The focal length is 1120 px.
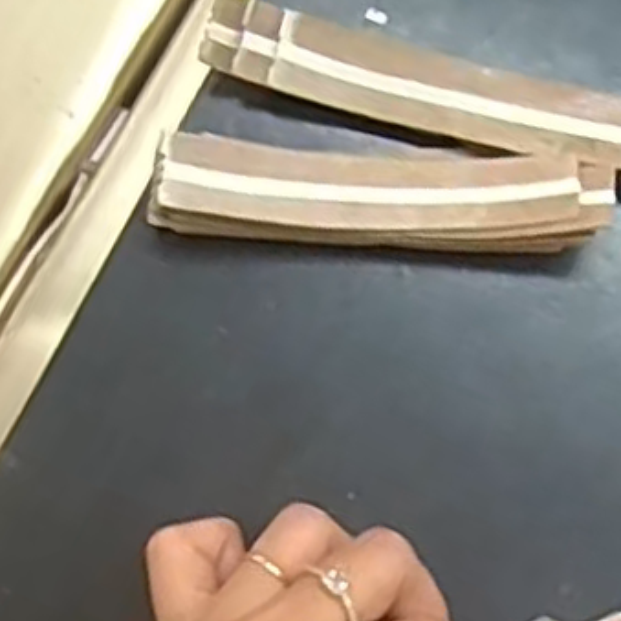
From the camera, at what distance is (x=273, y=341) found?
0.341m

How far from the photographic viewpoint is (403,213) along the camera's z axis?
0.329 metres

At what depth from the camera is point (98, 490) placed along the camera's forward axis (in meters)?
0.337

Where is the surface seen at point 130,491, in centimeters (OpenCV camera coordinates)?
(-5.2, 5.3, 33.7)

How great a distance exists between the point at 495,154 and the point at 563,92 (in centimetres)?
3.0

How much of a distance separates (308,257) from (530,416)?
82 millimetres

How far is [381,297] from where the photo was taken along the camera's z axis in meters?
0.339

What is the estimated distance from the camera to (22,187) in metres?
0.376

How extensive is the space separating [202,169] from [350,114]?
0.051m

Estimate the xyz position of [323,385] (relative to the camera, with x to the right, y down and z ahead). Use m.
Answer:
(0.004, 0.022, 0.337)

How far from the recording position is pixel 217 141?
0.329m

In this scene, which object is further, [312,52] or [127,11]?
[127,11]

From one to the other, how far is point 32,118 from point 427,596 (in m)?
0.203

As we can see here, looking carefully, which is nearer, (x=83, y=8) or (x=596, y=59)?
(x=596, y=59)

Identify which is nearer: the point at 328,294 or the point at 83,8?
the point at 328,294

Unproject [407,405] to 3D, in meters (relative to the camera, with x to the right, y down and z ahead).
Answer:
(0.029, 0.028, 0.333)

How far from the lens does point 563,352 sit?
13.05 inches

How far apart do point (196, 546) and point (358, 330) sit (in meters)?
0.079

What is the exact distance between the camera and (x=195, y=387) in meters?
0.340

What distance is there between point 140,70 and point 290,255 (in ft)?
0.310

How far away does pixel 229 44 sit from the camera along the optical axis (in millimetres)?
342
